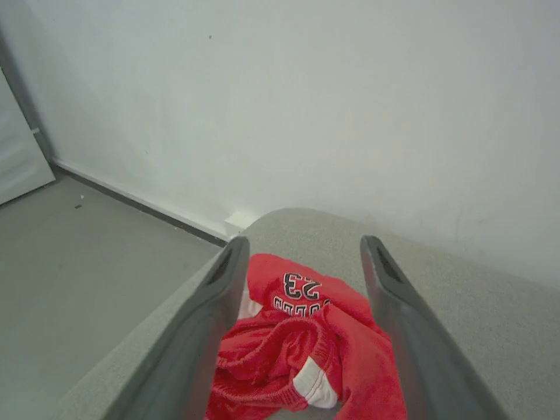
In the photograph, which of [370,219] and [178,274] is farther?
[178,274]

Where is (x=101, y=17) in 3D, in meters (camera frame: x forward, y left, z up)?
(0.750, 0.452, 0.488)

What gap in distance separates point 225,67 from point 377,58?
1.064ft

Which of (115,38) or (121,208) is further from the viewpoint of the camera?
(121,208)

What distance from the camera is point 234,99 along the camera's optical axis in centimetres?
63.8

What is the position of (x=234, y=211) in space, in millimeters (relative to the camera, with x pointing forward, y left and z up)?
(891, 136, -4)

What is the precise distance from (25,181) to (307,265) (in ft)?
4.077

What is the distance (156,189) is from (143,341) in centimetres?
91.7

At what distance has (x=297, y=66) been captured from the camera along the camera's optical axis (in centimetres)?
50.4

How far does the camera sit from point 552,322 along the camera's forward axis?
26.9 centimetres

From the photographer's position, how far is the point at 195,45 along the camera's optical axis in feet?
2.015

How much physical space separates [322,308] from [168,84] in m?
0.710

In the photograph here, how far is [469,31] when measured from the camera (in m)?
0.328

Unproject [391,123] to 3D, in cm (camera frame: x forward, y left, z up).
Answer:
(45.8, -18.5, 14.5)

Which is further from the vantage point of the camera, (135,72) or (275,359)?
(135,72)

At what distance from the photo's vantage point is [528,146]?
1.164 ft

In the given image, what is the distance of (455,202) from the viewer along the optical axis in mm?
465

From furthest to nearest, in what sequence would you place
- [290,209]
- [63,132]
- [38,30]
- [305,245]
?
[63,132], [38,30], [290,209], [305,245]

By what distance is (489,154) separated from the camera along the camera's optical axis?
0.392 metres

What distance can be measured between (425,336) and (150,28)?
2.668 feet

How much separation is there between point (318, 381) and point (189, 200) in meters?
0.896

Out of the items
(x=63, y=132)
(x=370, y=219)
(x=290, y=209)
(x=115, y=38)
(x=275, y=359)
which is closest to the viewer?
(x=275, y=359)

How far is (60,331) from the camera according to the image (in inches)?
28.52
